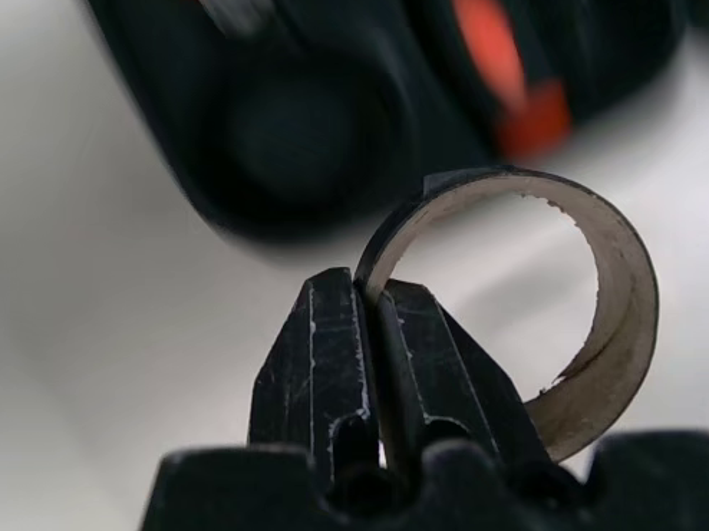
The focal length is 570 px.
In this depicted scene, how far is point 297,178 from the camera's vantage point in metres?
0.150

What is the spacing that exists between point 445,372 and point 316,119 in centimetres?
10.1

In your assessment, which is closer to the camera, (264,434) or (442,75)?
(264,434)

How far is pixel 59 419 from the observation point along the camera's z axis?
152 mm

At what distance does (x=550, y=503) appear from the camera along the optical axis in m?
0.063

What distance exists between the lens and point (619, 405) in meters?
0.098

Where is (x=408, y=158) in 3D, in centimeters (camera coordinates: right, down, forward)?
(1.4, -2.8, 15.0)

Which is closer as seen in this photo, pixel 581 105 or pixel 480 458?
pixel 480 458

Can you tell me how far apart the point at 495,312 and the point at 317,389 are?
0.099 meters

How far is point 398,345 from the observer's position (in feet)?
0.245

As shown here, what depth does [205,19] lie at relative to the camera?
15.5 centimetres

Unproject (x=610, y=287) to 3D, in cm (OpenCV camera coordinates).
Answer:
(4.7, 0.4, 10.6)

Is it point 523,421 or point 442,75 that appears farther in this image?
point 442,75

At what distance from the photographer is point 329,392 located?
6.5 cm

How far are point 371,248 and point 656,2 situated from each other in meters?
0.108

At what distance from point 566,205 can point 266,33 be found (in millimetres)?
99

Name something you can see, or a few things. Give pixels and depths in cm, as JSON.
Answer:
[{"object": "black tape roll", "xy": [616, 294], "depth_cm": 10.3}]

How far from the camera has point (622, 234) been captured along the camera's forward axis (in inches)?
4.01
